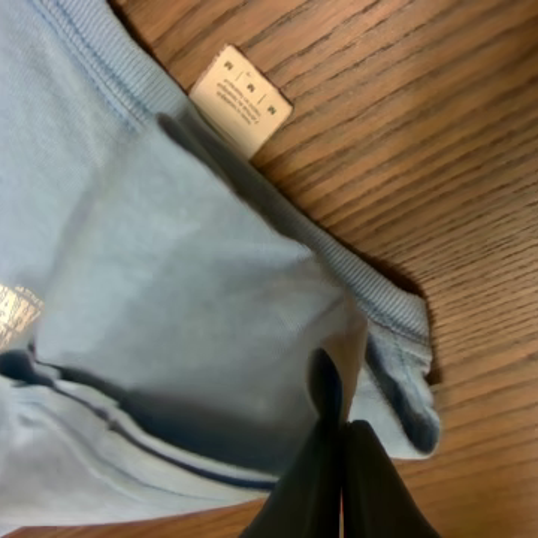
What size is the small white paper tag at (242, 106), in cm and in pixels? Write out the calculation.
Actual span ~ 2.6 cm
Edge pixels: (206, 69), (270, 134)
Apparent span = sqrt((270 - 206)**2 + (134 - 69)**2) = 91 px
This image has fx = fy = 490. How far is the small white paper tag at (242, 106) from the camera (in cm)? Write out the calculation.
Distance = focal length * actual span / apparent span = 490 * 2.6 / 91 = 14.0 cm
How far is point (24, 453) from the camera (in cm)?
25.3
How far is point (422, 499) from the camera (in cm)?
23.8
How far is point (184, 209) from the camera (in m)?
0.16
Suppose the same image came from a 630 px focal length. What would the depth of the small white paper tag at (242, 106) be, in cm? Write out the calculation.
Distance = focal length * actual span / apparent span = 630 * 2.6 / 91 = 18.0 cm
